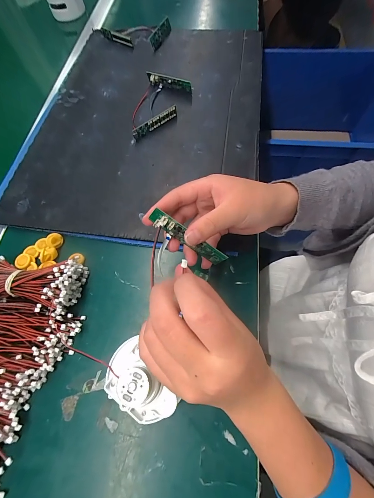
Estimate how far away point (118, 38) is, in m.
0.461
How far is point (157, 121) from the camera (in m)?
0.367
